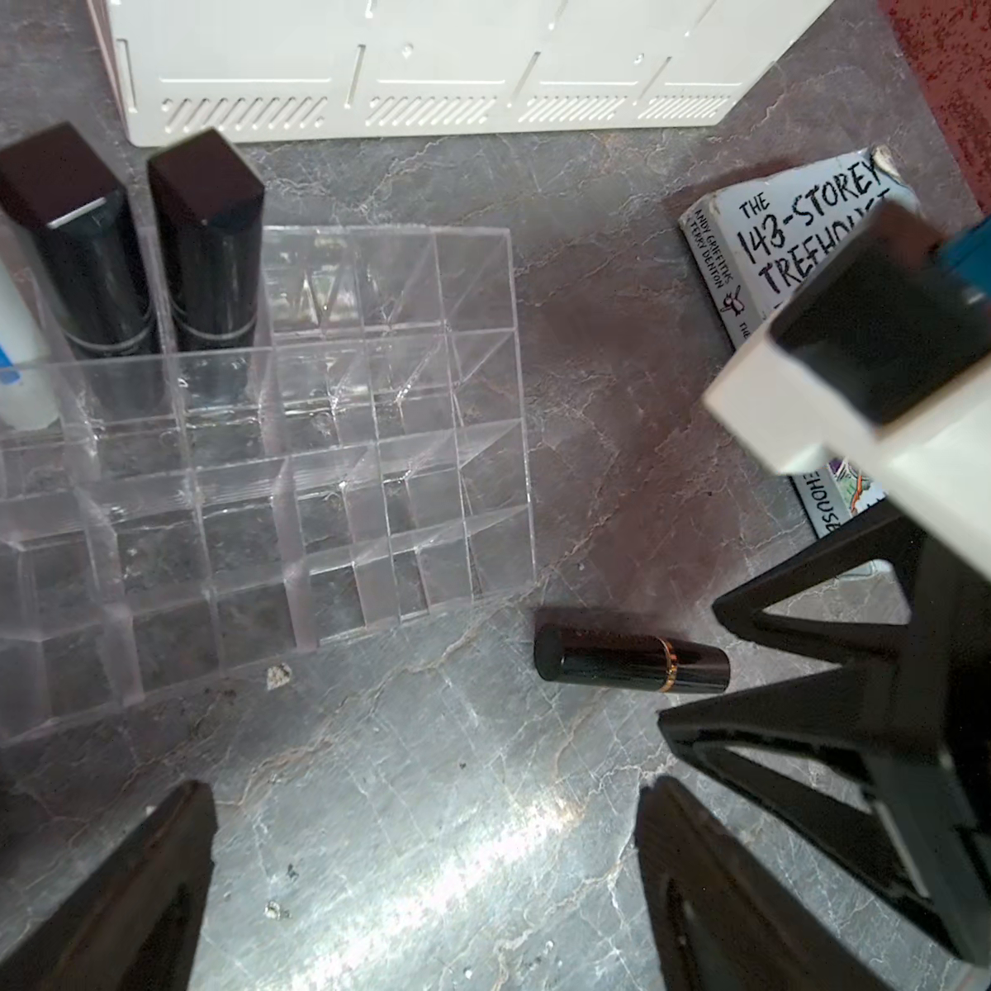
Please find the distance between the organizer at pixel (253, 504) and the gripper's fingertips. Answer: 120 millimeters.
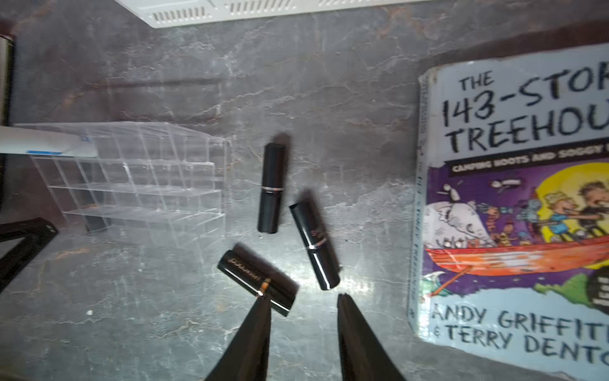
Please find the distance between the organizer at pixel (142, 193) and the gripper's fingertips. Answer: 230 millimeters.
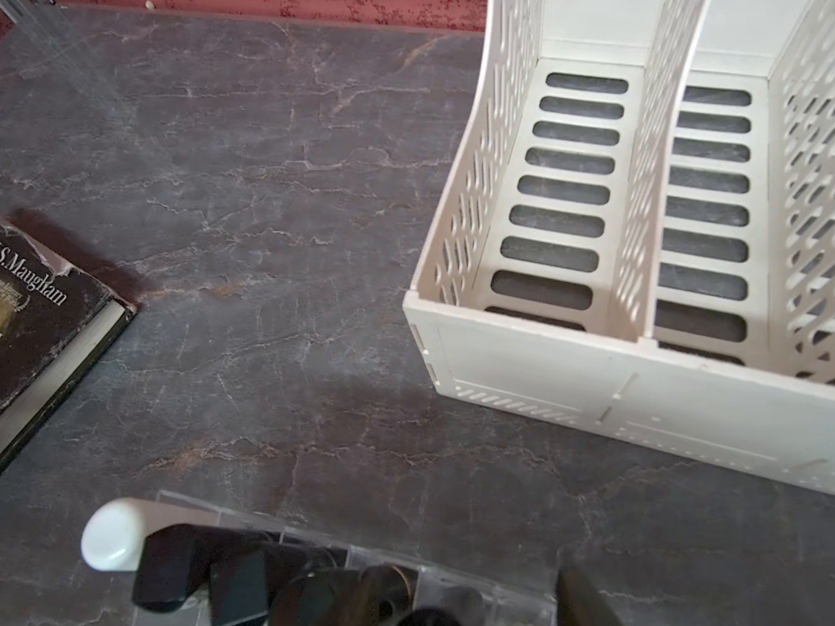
Please find the distance between the organizer at pixel (743, 258) and the gripper's fingertips. Answer: 238 millimeters.
